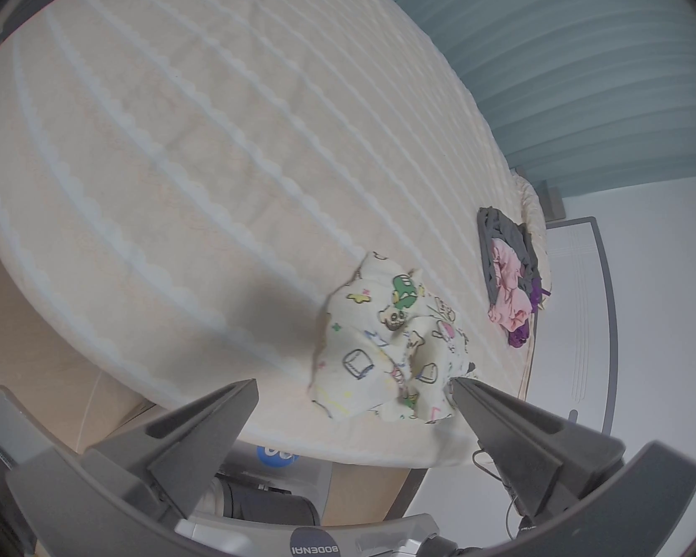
Question: At what distance from the camera does point (335, 247) appear, in m? Roughly is fine. Digits only.
Answer: 0.25

Question: At what distance from the camera does point (456, 257) appear, in m? Roughly is fine. Digits only.
Answer: 0.42

Question: At what distance from the camera does point (194, 128) appear, in m? Roughly is fine. Digits only.
Answer: 0.16

Question: At what distance from the camera does point (265, 216) appear, in m? Roughly is fine. Digits only.
Answer: 0.20

